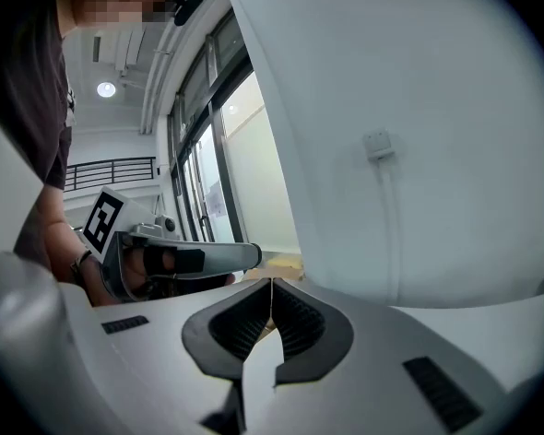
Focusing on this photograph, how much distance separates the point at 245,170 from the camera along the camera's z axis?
129.1cm

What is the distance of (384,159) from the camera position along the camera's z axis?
34.3 centimetres

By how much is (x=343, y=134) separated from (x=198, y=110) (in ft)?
6.929

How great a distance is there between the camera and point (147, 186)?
144.46 inches

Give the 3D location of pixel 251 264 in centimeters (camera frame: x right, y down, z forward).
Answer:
(-2.0, 4.6, 13.3)

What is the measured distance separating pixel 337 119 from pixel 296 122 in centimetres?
17.2

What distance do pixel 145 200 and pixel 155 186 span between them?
26.20 inches

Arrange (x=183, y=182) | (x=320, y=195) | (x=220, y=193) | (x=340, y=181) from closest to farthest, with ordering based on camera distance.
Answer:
1. (x=340, y=181)
2. (x=320, y=195)
3. (x=220, y=193)
4. (x=183, y=182)

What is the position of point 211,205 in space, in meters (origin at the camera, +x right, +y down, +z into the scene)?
(-0.842, -0.158, 1.842)

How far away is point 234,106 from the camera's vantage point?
1.252 meters

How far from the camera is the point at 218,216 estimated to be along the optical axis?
1.748 m

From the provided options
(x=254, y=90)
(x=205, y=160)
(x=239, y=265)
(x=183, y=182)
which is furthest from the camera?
(x=183, y=182)

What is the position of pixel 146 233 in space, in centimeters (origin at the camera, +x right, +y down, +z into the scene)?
(-12.8, 1.7, 11.3)

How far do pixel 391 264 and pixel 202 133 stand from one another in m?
2.443

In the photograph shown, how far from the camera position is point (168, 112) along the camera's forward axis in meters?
3.083

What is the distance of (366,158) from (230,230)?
1540 millimetres

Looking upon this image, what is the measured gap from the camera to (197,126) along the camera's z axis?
1.726 metres

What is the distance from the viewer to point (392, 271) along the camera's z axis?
1.245 feet

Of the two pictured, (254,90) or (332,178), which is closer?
(332,178)

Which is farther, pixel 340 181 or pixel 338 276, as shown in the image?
pixel 338 276

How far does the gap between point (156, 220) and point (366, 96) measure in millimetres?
637

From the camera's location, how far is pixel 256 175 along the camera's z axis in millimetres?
1196

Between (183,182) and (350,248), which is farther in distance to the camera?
(183,182)
